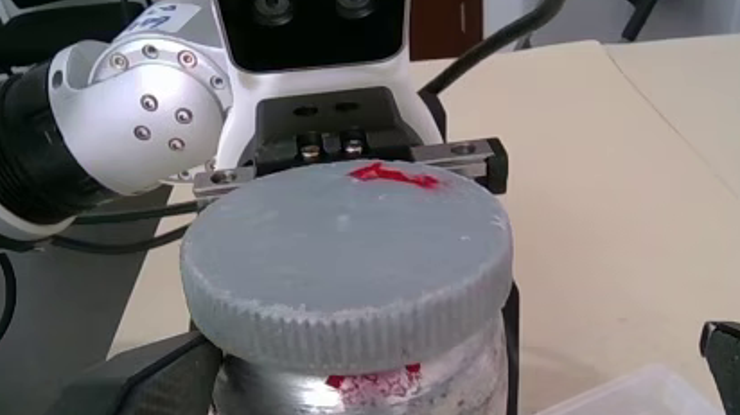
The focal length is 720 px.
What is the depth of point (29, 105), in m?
0.247
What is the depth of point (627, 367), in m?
0.356
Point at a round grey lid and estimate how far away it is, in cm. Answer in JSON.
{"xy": [363, 266], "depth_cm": 9.3}
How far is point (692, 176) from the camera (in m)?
0.502
